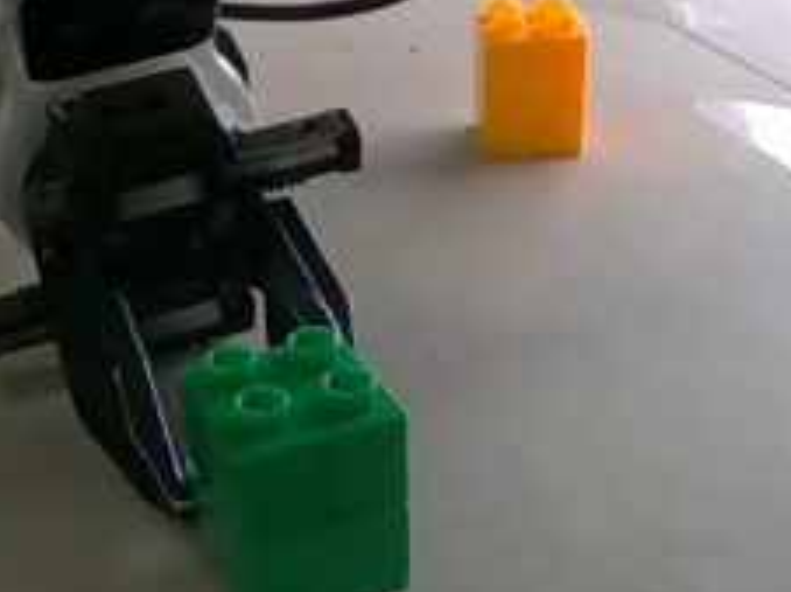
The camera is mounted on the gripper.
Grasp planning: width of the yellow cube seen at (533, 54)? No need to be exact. About 3 cm.
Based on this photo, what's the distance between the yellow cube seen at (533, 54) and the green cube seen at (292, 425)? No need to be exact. About 22 cm.
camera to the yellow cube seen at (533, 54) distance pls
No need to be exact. About 40 cm.
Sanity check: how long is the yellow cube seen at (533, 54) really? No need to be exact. About 4 cm.
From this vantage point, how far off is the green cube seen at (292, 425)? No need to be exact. About 23 cm.
